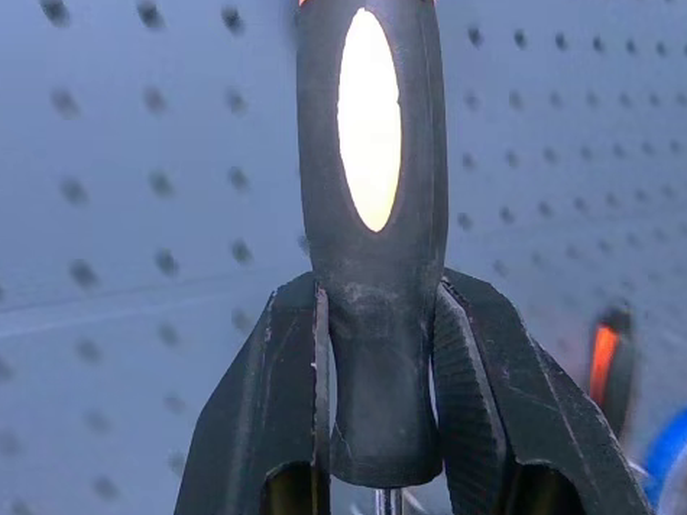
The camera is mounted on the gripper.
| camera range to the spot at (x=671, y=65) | 277 millimetres. |
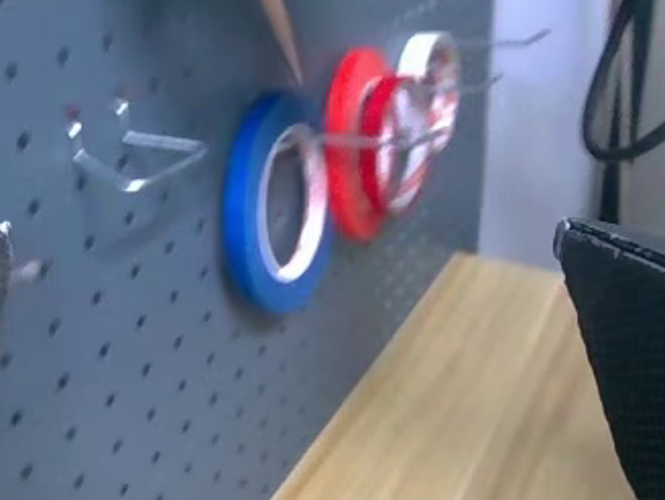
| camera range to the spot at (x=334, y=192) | 453 millimetres. |
